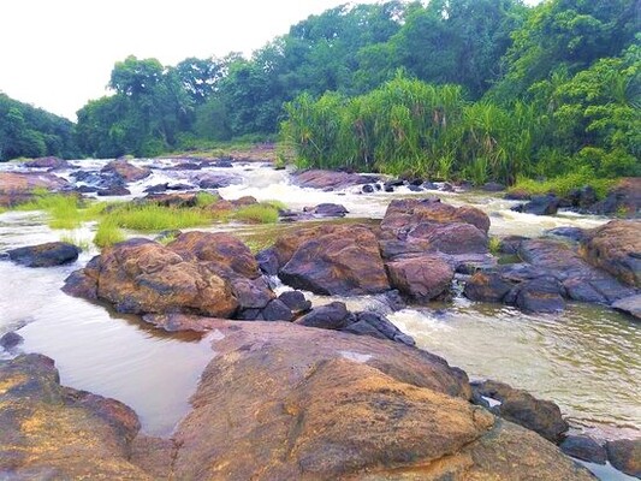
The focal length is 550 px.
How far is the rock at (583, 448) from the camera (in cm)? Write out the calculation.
Endpoints: (561, 441), (607, 457)
Real size ≈ 35.8 cm
Size in pixels = √((607 − 561)² + (457 − 441)²) = 49 px
Depth = focal length × real size / size in pixels = 550 × 35.8 / 49 = 401.8 cm
